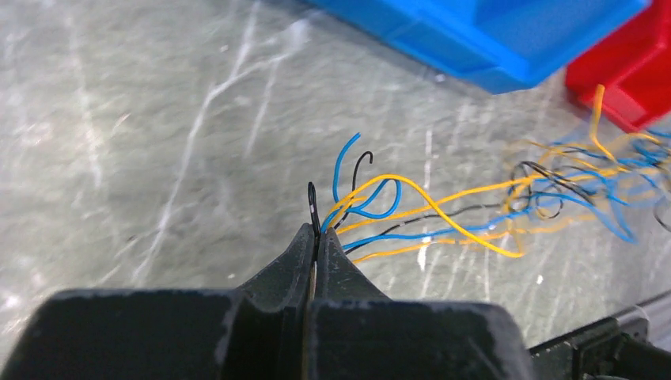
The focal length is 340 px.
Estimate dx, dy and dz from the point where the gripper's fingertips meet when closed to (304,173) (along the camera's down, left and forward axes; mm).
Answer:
(-29, 13, 64)

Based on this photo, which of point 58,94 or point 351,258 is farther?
point 351,258

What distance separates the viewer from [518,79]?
22.7cm

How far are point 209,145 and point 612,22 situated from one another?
238 millimetres

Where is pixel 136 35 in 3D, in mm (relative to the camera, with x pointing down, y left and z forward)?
(-76, 95, 163)

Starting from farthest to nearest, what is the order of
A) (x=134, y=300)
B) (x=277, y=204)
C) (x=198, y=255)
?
(x=277, y=204) → (x=198, y=255) → (x=134, y=300)

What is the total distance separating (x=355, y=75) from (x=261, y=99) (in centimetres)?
6.8

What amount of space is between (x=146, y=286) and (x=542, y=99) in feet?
1.224

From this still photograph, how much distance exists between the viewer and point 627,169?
1.470 ft

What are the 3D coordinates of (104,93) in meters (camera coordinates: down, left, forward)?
(-0.046, 0.107, 0.158)

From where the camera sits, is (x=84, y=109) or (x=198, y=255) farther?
(x=198, y=255)

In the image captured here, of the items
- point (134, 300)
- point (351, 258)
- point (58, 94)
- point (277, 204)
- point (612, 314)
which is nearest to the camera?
point (134, 300)

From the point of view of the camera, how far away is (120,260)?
16.6cm

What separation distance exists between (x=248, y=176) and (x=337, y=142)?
63 mm

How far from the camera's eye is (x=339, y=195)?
0.227 metres

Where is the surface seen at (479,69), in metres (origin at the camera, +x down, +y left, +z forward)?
(-0.082, -0.096, 0.226)

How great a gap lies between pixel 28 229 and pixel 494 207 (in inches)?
12.72

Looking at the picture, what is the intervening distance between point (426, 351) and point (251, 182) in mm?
176

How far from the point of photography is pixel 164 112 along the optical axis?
17.1 cm

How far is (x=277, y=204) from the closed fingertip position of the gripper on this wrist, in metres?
0.063

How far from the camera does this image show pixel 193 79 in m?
0.177

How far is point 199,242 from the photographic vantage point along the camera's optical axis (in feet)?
0.604

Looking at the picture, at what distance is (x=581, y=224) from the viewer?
0.396m

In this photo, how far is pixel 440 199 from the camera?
0.902ft

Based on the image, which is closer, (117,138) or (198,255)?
(117,138)

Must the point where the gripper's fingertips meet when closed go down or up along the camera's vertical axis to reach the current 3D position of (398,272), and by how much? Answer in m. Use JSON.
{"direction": "down", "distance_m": 0.043}

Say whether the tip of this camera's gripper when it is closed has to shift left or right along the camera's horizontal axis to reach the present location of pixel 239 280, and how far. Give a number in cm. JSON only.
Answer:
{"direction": "left", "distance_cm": 4.9}
